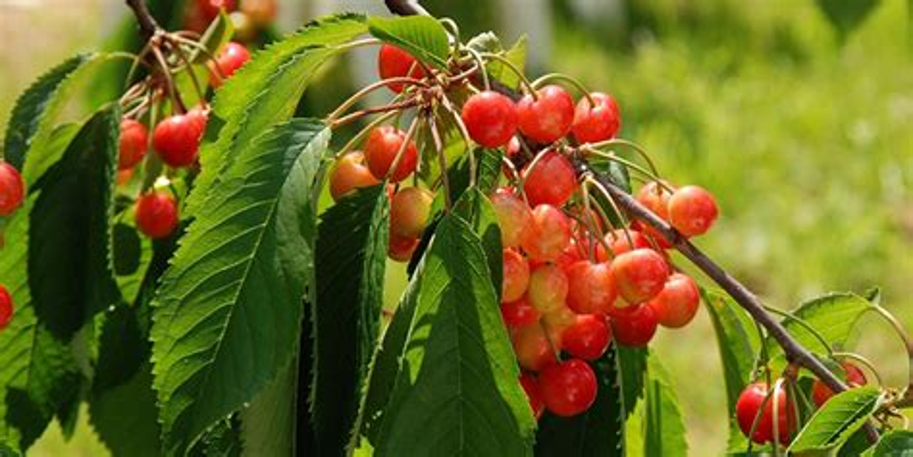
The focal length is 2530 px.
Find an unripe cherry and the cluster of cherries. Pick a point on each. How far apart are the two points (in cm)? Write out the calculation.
Unripe cherry: at (490, 118), depth ≈ 90.0 cm
Cluster of cherries: at (170, 147), depth ≈ 105.3 cm
Offset across the image ≈ 13.1 cm
Depth offset = 105.3 - 90.0 = 15.3 cm
Distance = √(offset across the image² + depth offset²) = √(13.1² + 15.3²) = 20.1 cm
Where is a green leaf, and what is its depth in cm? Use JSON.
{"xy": [347, 309], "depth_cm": 90.8}
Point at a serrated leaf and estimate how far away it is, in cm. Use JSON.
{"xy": [83, 234], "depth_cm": 104.8}
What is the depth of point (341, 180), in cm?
94.0
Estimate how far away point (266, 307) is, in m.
0.865
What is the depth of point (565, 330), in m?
0.947
